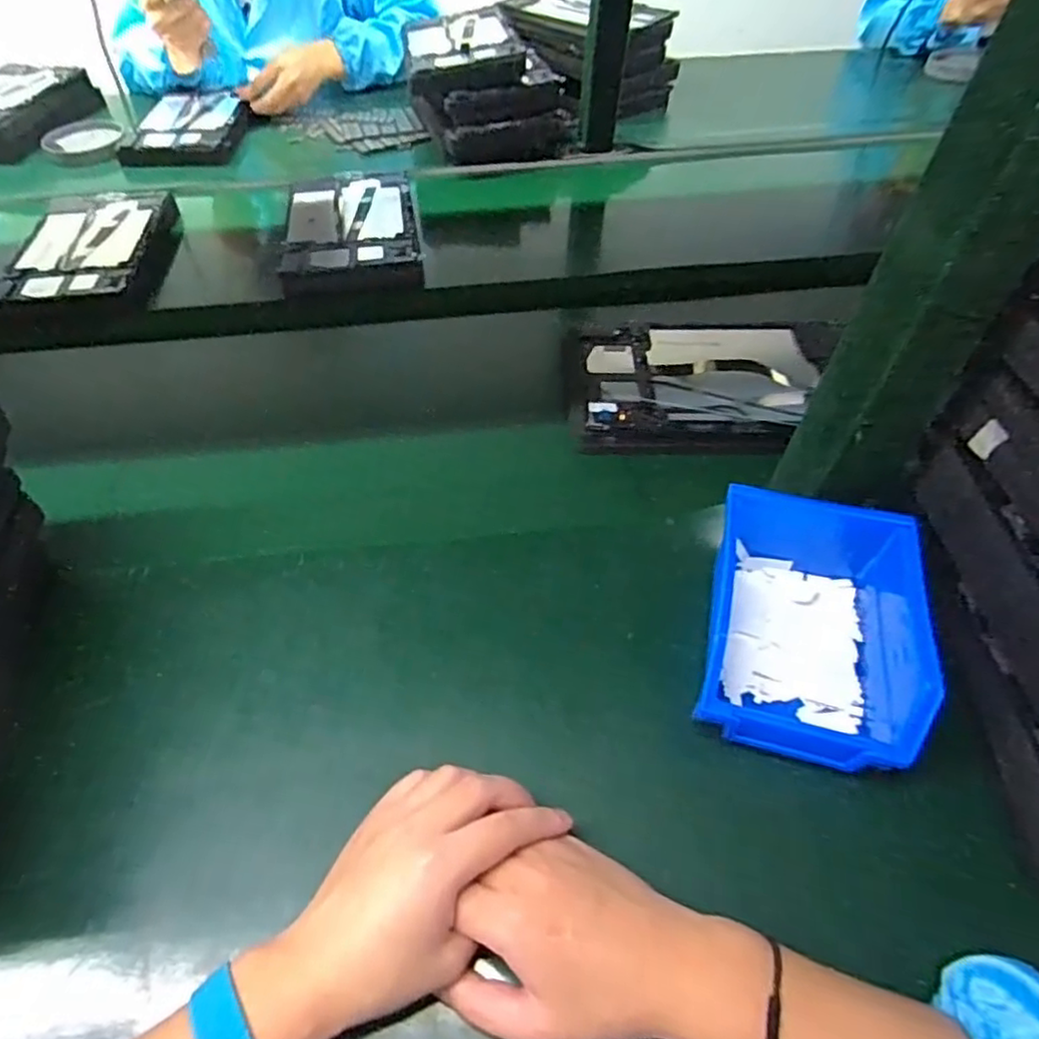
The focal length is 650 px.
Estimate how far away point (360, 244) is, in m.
0.779
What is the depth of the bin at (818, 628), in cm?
38.2
